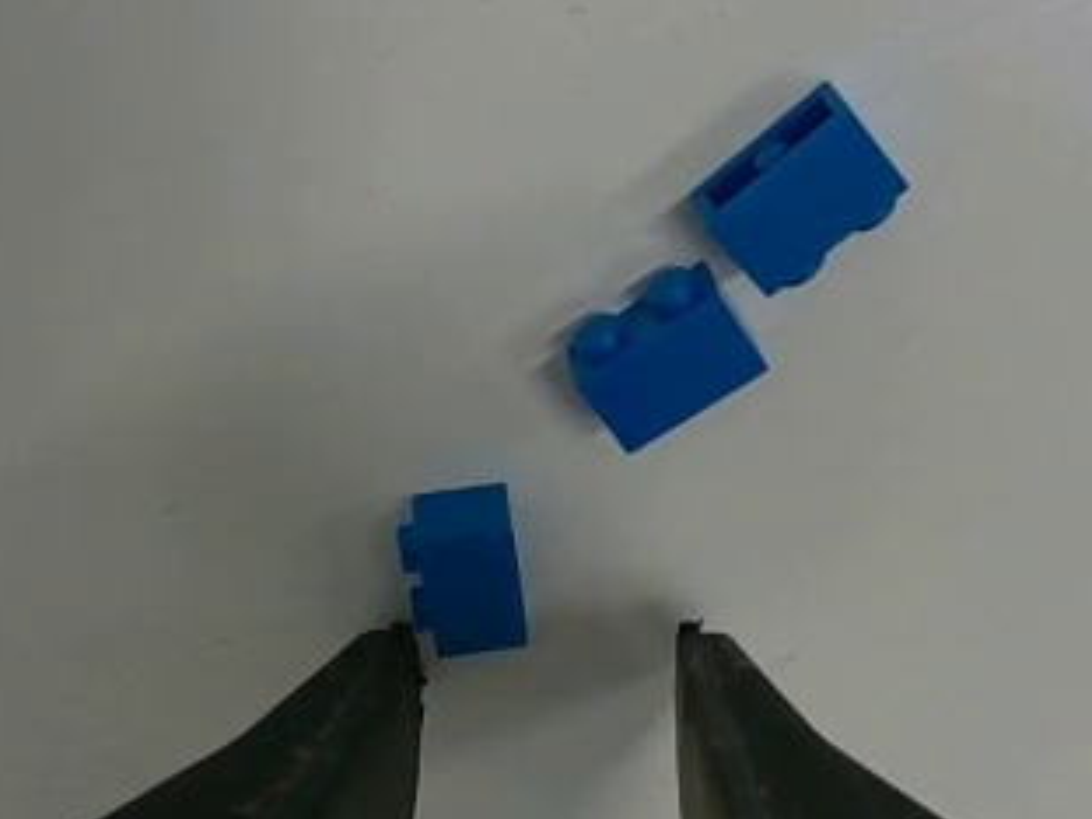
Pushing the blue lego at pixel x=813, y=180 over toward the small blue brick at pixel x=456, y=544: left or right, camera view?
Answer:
left
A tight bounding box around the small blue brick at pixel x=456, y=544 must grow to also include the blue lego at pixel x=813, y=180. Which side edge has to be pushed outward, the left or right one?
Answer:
right
